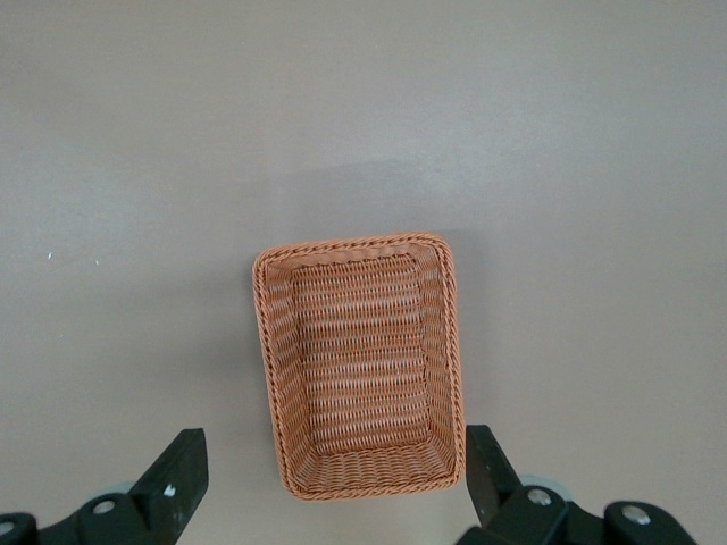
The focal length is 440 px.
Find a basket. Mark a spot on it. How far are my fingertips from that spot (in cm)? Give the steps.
Where the fingertips would meet: at (337, 434), depth ≈ 16.4 cm
Basket: at (357, 312), depth ≈ 59.2 cm
Ahead = object depth − fingertip depth = 59.2 − 16.4 = 42.8 cm
Right of the fingertips ≈ -0.1 cm
Down from the fingertips ≈ -0.8 cm
Straight-line distance = √(ahead² + right² + down²) = √(42.8² + (-0.1)² + (-0.8)²) = 42.8 cm
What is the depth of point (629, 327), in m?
0.593
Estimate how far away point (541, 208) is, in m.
0.573
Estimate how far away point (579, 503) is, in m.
0.631
